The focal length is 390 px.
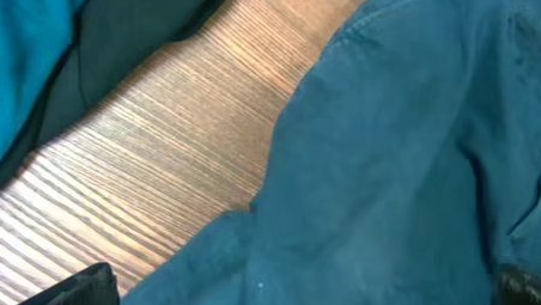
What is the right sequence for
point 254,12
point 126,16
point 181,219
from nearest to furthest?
point 126,16
point 181,219
point 254,12

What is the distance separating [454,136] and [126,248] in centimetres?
26.7

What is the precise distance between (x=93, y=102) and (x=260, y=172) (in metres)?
0.11

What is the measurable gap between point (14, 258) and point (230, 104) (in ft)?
0.50

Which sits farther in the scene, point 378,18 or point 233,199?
point 378,18

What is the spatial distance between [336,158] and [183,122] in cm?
11.2

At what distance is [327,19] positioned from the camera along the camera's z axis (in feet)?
0.97

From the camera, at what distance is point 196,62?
26.6 cm

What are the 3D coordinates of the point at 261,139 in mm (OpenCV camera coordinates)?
(-6, -9, 277)

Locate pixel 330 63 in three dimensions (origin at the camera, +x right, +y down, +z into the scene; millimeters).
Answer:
(46, -67, 288)

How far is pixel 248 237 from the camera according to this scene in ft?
0.87

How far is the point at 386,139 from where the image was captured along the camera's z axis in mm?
300

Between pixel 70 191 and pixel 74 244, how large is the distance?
0.102 ft

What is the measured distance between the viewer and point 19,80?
0.691 ft

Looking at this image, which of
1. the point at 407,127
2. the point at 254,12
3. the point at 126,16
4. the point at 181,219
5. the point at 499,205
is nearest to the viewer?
the point at 126,16

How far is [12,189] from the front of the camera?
0.764 ft

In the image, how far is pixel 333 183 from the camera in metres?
0.28

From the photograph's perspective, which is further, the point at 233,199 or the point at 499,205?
the point at 499,205

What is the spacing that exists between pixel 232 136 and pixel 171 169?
0.148 feet

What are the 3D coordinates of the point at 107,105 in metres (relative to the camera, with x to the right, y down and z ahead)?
(-0.100, -0.029, 0.249)

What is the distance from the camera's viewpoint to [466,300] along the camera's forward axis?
0.31 m

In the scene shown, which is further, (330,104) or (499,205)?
(499,205)

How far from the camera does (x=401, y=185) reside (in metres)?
0.30
